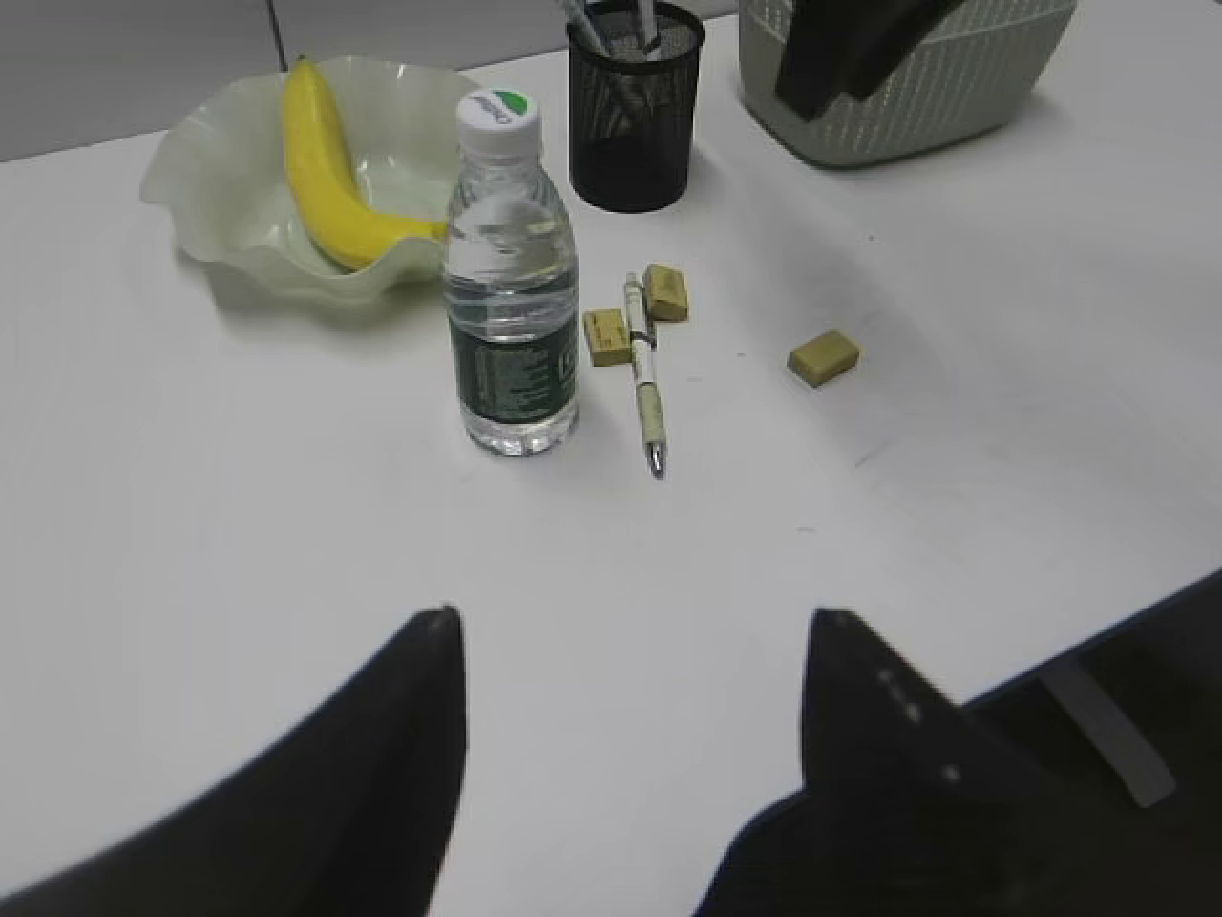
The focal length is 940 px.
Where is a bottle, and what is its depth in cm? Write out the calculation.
Location: (510, 256)
Opposite edges: (443, 272), (577, 272)
Apparent size = 577 − 443 = 134 px
Real size ≈ 5.5 cm
Distance from the camera = focal length × real size ÷ apparent size = 940 × 5.5 ÷ 134 = 38.6 cm
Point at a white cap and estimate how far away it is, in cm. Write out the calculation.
Location: (499, 119)
Opposite edges: (457, 125), (539, 125)
Apparent size = 539 − 457 = 82 px
Real size ≈ 3.0 cm
Distance from the camera = focal length × real size ÷ apparent size = 940 × 3.0 ÷ 82 = 34.4 cm
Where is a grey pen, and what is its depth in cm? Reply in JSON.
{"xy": [634, 297], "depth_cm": 52.7}
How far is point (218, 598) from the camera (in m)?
0.396
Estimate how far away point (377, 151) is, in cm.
60.7
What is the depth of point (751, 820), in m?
0.342
